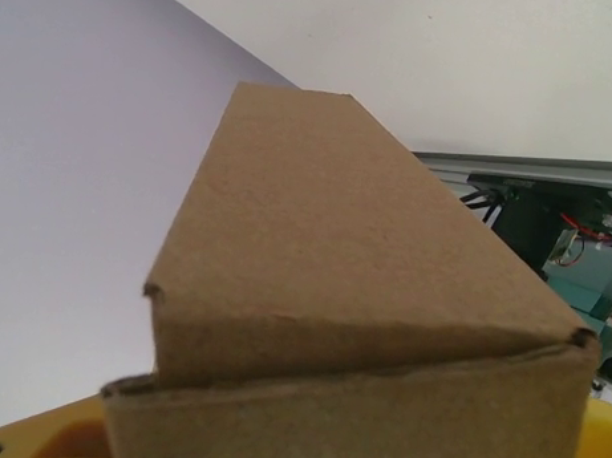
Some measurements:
Question: Please determine how far apart the spot at (153, 238) and the spot at (149, 162) are. (in metres)
Answer: 0.099m or so.

Question: Along the viewing direction, how far away is the spot at (153, 238)? (in metres)
Answer: 0.695m from the camera.

Question: If you measured straight from the spot at (610, 279) to the spot at (449, 100) with a ruler, what would you get? (in metres)
Answer: They're about 0.357m apart.

Question: Looking at this photo, what's the depth of the spot at (543, 68)? (in metres)
Answer: It's roughly 0.295m from the lens.

Question: distance the spot at (599, 412) and the spot at (543, 68)
(in metres)
Answer: 0.274m

